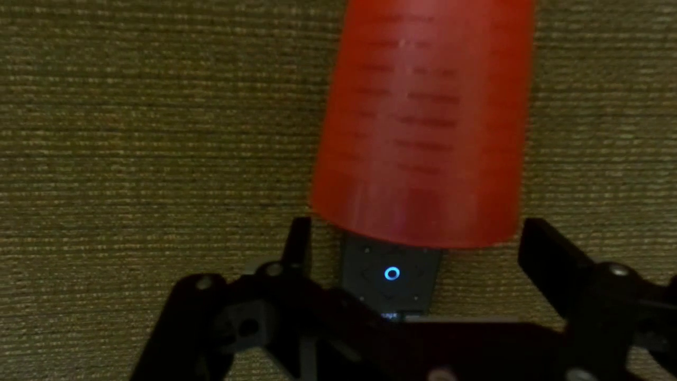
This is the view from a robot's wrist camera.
Which is nearer to us in this shot, pixel (395, 117) or pixel (334, 56)? Tell me briefly.
Looks like pixel (395, 117).

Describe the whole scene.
A red cup lies on a woven, olive-brown fabric surface, partly covering a dark remote with a glowing blue ring. The black fingers of a gripper reach in from the bottom of the view, spread apart on either side of the remote. The lighting is fairly dim.

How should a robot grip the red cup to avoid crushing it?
Gently, by its sides

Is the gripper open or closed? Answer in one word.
Open

